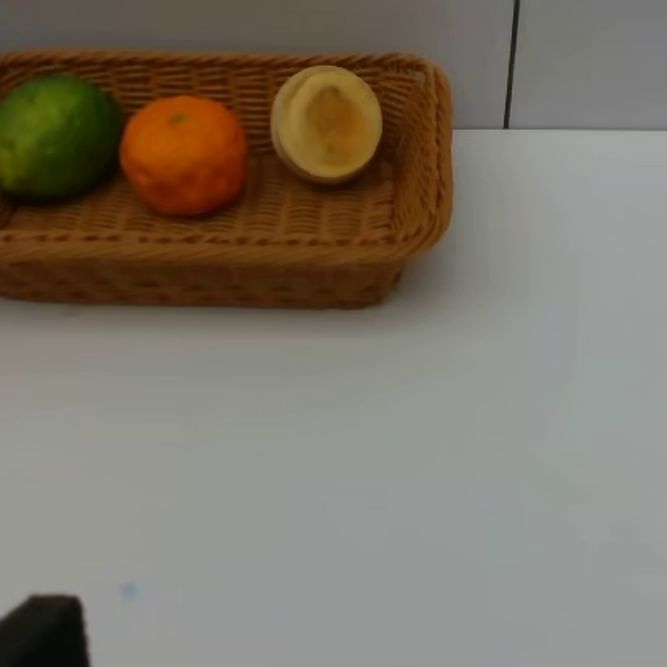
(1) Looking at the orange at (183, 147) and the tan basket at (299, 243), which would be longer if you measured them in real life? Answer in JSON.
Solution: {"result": "tan basket"}
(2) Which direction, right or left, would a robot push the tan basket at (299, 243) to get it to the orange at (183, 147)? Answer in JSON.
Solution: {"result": "left"}
